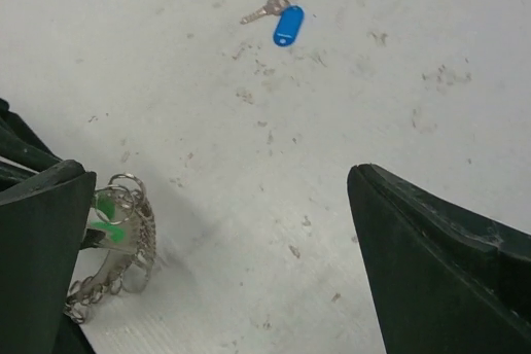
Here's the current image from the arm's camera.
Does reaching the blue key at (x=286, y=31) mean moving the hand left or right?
Right, no doubt.
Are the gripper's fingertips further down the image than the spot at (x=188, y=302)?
No.
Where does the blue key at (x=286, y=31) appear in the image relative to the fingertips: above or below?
In the image, the blue key at (x=286, y=31) is above the fingertips.
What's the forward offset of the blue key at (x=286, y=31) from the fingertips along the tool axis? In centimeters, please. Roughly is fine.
Still 26 centimeters.
